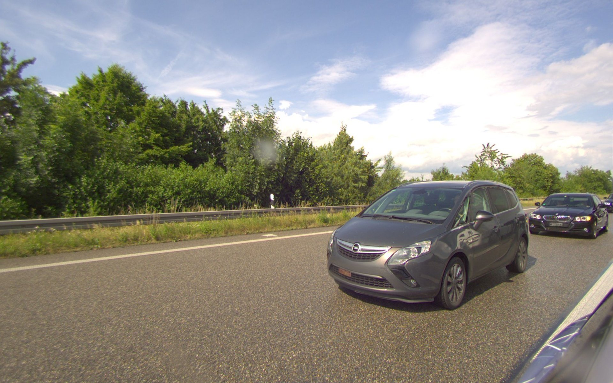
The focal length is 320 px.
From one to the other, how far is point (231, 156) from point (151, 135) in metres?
4.26

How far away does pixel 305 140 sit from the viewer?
1879 centimetres

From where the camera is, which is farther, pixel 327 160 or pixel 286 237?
pixel 327 160

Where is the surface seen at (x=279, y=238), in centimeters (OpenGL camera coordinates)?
(-70, -147, -961)

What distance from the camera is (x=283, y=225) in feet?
40.2

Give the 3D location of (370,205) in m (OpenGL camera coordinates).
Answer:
(1.15, -0.29, -5.40)

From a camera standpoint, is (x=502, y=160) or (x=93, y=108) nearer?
(x=93, y=108)

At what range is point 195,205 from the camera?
508 inches

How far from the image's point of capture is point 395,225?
4.25m

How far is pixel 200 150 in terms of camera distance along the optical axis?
67.5 ft

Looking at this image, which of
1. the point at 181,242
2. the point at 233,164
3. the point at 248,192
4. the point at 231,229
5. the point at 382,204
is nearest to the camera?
the point at 382,204

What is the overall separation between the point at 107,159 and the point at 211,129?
36.0 feet

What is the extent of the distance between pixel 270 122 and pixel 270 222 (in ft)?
22.5

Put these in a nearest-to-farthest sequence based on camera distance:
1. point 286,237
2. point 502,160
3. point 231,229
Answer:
1. point 286,237
2. point 231,229
3. point 502,160

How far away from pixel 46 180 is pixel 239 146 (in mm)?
8109

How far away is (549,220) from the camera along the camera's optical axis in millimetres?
10436

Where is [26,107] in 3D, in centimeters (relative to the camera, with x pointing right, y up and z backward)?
(-956, 270, -1100)

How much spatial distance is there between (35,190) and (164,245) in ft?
17.7

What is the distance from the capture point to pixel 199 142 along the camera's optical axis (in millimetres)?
22020

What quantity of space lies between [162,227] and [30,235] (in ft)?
9.93

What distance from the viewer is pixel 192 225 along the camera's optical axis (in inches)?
403

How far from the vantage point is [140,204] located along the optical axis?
12037 millimetres
